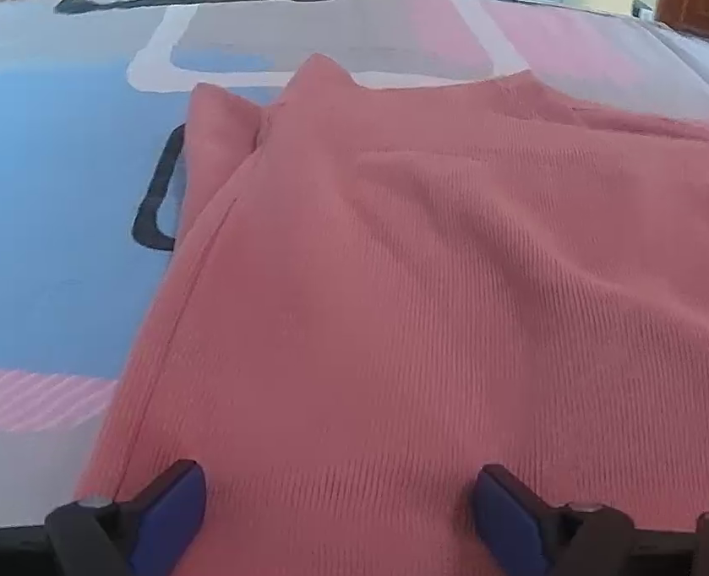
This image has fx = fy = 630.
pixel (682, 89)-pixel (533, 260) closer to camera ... Pixel (533, 260).
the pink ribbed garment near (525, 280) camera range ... 20 cm.
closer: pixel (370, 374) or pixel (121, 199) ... Pixel (370, 374).
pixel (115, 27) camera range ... 41 cm.
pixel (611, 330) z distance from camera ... 18 cm.
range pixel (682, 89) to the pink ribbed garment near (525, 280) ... 29 cm.
